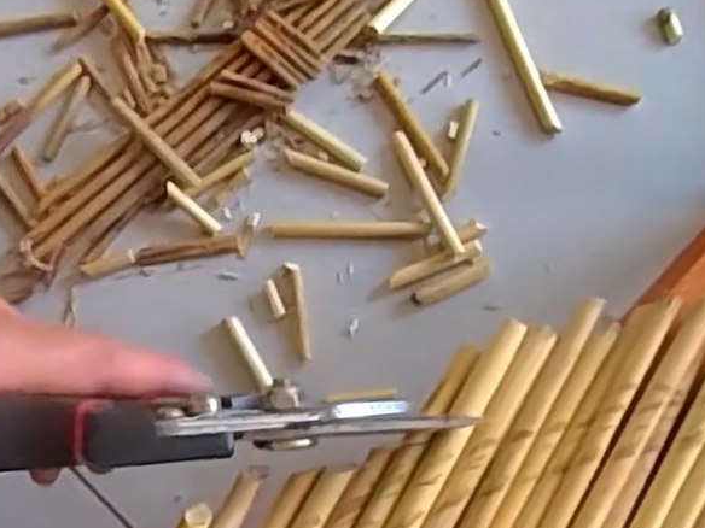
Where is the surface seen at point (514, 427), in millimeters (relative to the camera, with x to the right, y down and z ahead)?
(50, 50, 300)

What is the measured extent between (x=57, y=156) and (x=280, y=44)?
150 mm

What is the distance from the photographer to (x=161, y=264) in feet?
1.844

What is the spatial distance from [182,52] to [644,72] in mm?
284

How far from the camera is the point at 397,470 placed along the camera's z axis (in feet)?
0.991

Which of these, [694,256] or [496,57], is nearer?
[694,256]

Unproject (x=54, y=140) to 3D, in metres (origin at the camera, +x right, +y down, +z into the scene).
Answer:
(-0.178, -0.074, 0.575)

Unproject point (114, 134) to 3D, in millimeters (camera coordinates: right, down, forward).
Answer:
(-143, -78, 574)

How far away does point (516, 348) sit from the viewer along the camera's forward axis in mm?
304

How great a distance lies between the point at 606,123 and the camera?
580 mm

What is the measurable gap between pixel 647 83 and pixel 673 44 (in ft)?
0.103

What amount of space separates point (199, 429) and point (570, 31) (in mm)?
412

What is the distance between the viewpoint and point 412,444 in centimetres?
30.4

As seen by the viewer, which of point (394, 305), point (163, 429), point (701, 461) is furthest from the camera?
point (394, 305)

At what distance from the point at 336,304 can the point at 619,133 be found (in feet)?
0.658

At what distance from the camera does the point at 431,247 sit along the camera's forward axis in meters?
0.564

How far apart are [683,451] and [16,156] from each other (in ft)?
1.397

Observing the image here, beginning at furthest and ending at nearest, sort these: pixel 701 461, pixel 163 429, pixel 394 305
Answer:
pixel 394 305, pixel 701 461, pixel 163 429

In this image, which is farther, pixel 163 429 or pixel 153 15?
pixel 153 15

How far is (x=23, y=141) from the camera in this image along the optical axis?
1.879 ft

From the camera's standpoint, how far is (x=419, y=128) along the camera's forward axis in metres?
0.579

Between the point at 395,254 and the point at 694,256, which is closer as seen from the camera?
the point at 694,256

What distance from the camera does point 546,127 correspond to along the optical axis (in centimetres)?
57.7
